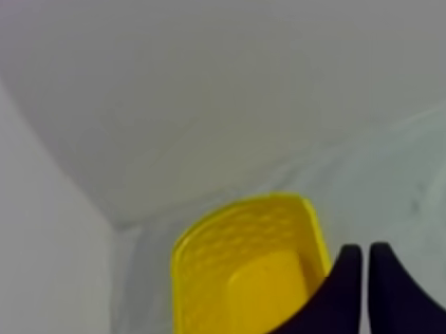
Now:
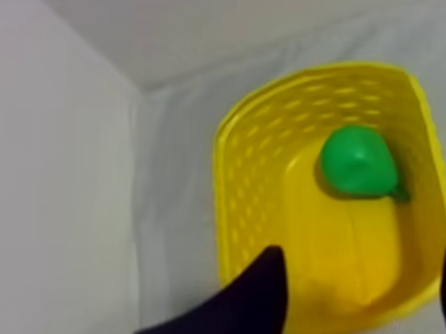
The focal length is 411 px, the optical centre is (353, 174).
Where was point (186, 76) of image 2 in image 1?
[151, 219]
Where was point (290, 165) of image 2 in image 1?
[232, 280]
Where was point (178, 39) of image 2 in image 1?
[143, 187]
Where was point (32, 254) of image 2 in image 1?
out of view
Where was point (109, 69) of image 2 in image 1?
[89, 209]
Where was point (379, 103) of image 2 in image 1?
[290, 225]
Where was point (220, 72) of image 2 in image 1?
[177, 215]
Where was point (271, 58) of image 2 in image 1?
[216, 203]
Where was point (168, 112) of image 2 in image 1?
[137, 247]
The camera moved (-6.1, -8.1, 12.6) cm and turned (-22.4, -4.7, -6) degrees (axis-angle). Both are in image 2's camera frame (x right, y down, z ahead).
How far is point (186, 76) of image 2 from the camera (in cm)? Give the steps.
Same point in image 1: (151, 219)
Lens distortion: too large to triangulate
Estimated depth ≈ 56.1 cm
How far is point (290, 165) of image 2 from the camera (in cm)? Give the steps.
Same point in image 1: (232, 280)
Lens distortion: too large to triangulate
Estimated depth ≈ 46.7 cm
